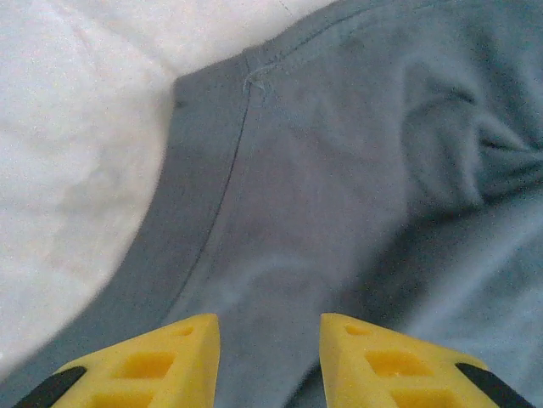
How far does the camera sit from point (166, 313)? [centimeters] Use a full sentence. The z-distance from the camera to point (166, 313) is 13.6 cm.
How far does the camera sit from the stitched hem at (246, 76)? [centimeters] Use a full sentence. The z-distance from the camera to the stitched hem at (246, 76) is 12.6 cm.
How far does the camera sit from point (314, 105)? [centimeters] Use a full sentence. The z-distance from the camera to point (314, 105) is 13.9 cm.
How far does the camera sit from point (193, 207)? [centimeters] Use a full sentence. The z-distance from the camera to point (193, 207) is 13.1 cm.
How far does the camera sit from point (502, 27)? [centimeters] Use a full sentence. The z-distance from the camera to point (502, 27) is 16.4 cm.
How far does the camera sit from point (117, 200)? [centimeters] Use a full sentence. The z-distance from the camera to point (117, 200) is 12.1 cm.
